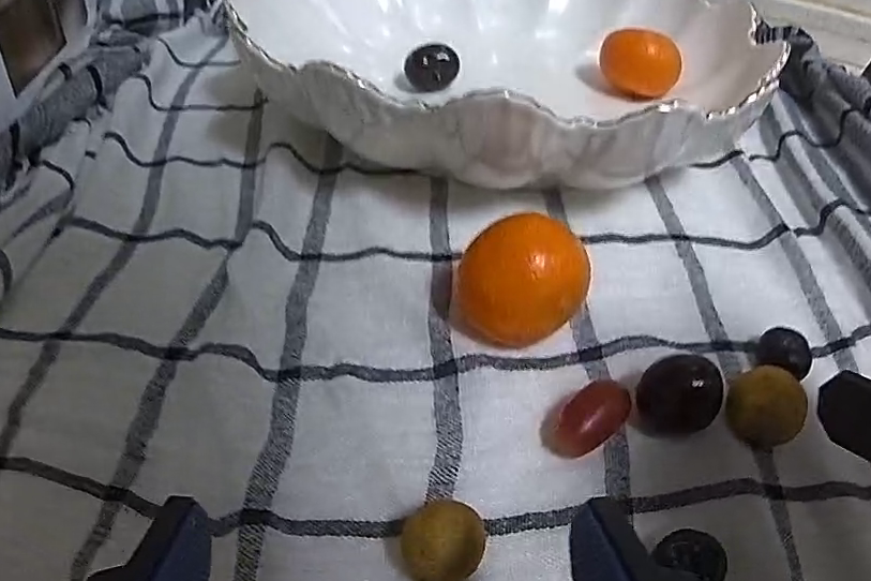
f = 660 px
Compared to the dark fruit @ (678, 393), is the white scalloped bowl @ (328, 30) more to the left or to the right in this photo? left
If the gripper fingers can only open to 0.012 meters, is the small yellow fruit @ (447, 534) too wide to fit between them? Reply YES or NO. YES
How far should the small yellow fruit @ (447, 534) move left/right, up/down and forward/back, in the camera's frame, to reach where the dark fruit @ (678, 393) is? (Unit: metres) right: 0.073 meters, up: 0.032 meters, forward: 0.026 meters
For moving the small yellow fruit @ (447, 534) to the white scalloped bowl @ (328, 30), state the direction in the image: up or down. up
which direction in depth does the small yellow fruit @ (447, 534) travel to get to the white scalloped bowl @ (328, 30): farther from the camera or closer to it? farther
